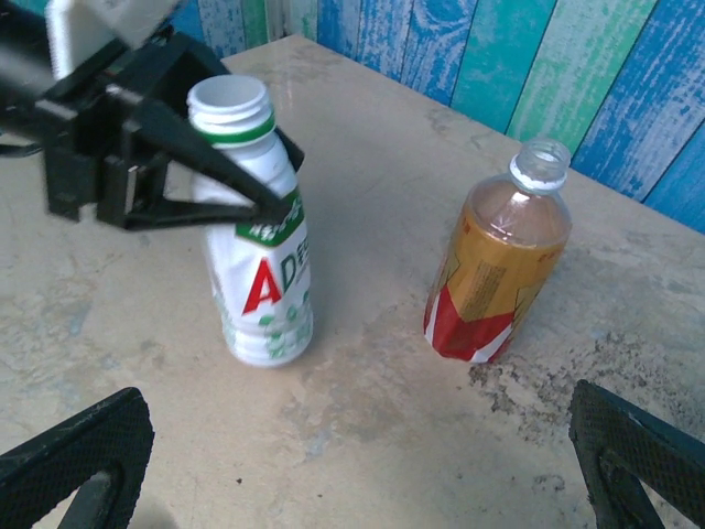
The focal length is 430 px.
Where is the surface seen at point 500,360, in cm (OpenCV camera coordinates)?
(12.2, 8.1, 35.4)

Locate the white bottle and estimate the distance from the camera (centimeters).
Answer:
[262, 289], 25.6 centimeters

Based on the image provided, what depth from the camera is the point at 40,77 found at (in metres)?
0.177

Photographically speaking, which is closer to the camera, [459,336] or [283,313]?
[283,313]

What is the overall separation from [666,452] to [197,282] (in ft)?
1.232

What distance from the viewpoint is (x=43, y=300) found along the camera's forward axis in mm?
370

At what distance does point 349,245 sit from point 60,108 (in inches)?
11.56

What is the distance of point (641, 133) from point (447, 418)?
0.393 meters

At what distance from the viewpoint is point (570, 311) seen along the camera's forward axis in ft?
1.280

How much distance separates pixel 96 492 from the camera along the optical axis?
0.082m

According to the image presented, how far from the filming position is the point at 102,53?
0.587 ft

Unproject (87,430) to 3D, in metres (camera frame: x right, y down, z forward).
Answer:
(-0.046, 0.029, 0.074)

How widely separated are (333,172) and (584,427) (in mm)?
442

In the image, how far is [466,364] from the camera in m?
0.350

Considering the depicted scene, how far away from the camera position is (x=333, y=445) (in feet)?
0.996

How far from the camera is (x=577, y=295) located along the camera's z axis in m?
0.402

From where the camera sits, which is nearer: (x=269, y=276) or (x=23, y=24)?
(x=23, y=24)

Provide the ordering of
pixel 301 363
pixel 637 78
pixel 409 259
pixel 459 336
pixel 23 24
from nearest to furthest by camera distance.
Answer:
pixel 23 24
pixel 459 336
pixel 301 363
pixel 409 259
pixel 637 78
